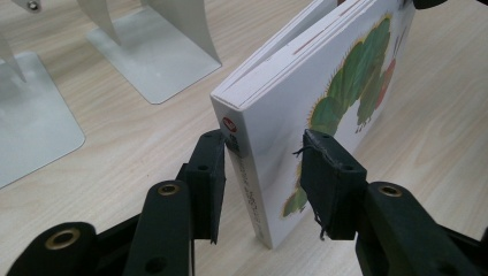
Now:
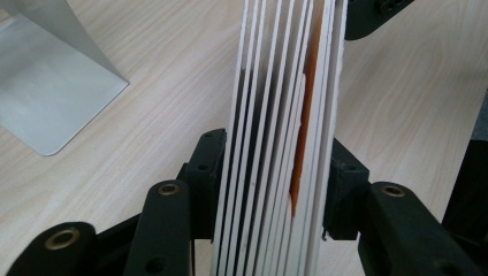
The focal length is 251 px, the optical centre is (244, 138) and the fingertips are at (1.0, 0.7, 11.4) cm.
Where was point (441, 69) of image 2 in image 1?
out of view
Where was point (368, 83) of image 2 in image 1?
[424, 101]
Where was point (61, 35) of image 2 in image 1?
[178, 23]
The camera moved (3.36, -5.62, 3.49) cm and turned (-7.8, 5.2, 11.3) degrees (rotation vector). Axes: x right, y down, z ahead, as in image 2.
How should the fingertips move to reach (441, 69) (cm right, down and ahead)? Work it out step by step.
Same point in image 1: out of view, so can't triangulate
Depth by eye ≈ 24.7 cm
Right of the camera ≈ 19.7 cm
Down from the camera ≈ -6.9 cm
Offset = (right, down, depth) − fingertips = (19.7, -6.9, 24.7) − (1.0, 0.7, 11.4) = (18.7, -7.6, 13.3) cm
Between the fingers? no
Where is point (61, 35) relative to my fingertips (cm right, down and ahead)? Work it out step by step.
Same point in image 1: (178, 23)
Lens distortion: small
Without the rotation = (178, 23) rotated by (7.8, -5.2, -11.3) degrees = (120, -6)
Disparity in x = 120 − 61 = 59 px
Pixels from centre = 120 − 244 = -124 px
Depth = (focal length × move right − pixels from centre × move ahead) / disparity = (251 × 3.36 − (-124) × 3.49) / 59 = (843.36 − (-432.76)) / 59 = 1276.12 / 59 = 21.6 cm
Right of the camera ≈ -15.9 cm
Down from the camera ≈ -9.1 cm
Offset = (right, down, depth) − fingertips = (-15.9, -9.1, 21.6) − (1.0, 0.7, 11.4) = (-16.9, -9.8, 10.2) cm
Between the fingers? no
